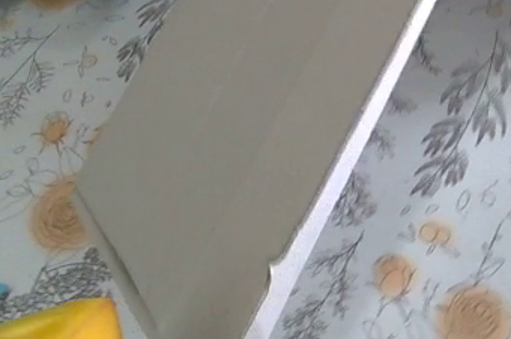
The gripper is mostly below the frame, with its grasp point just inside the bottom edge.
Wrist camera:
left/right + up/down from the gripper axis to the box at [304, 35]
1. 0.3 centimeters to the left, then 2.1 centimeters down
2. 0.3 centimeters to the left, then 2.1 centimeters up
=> 2
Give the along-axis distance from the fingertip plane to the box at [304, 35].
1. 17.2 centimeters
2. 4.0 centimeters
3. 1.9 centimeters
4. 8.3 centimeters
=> 4
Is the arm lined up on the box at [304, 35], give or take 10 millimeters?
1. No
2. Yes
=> 1
